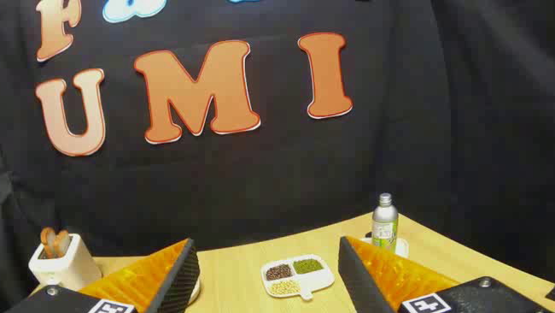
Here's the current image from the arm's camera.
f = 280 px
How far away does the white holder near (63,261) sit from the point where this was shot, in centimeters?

About 43.7 cm

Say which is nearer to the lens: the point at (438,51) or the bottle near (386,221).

The bottle near (386,221)

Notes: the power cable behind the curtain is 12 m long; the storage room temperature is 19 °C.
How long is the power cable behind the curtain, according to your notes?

The power cable behind the curtain is 12 m long.

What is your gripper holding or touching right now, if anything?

Nothing

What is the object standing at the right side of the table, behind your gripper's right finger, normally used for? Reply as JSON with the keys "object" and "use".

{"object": "bottle", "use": "holding liquid"}

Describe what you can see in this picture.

Two orange and black gripper fingers reach over a light wooden table with a white divided tray of small, differently coloured items, a white container and a bottle, in front of a black curtain with large orange letters.

